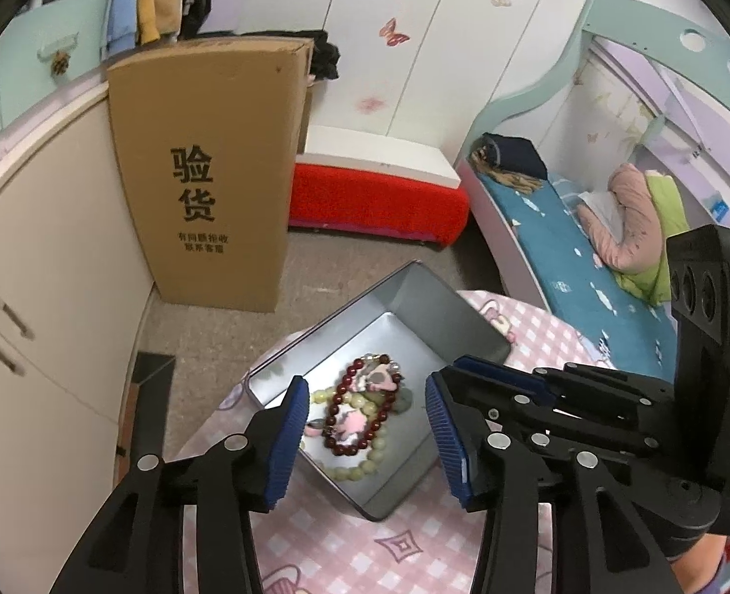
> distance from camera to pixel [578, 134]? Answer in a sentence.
The depth of pixel [578, 134] is 122.2 cm.
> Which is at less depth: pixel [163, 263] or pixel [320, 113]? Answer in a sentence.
Comparing pixel [163, 263] with pixel [320, 113], the nearer to the camera is pixel [163, 263].
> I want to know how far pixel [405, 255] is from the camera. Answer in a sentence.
Relative to the camera, pixel [405, 255] sits at a depth of 137.5 cm.
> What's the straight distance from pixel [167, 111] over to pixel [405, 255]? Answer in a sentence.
The direct distance between pixel [167, 111] and pixel [405, 255] works out to 111.5 cm.
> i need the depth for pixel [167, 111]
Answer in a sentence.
By my estimate, pixel [167, 111] is 45.2 cm from the camera.
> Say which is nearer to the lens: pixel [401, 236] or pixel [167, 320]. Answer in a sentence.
In this photo, of pixel [401, 236] and pixel [167, 320], the one closer to the camera is pixel [167, 320].
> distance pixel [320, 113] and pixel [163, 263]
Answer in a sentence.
The distance of pixel [320, 113] from pixel [163, 263] is about 89.1 cm.
